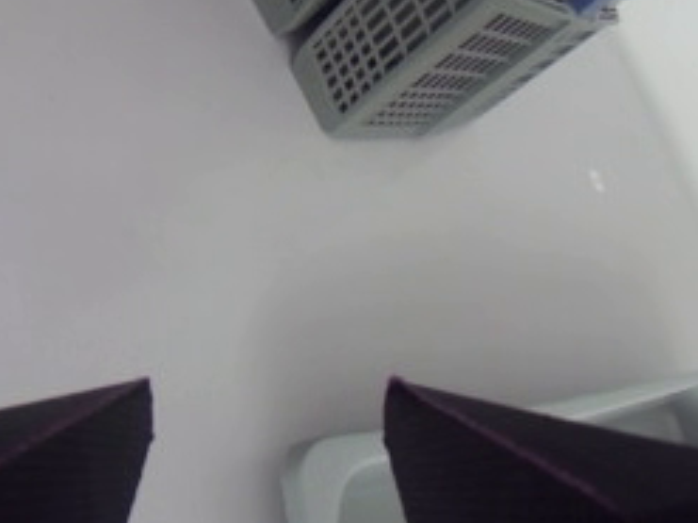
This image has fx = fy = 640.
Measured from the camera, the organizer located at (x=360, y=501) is 0.235m away.
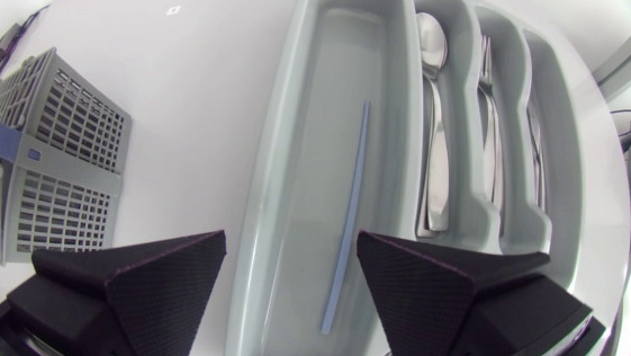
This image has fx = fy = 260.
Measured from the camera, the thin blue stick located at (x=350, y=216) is 0.178m away.
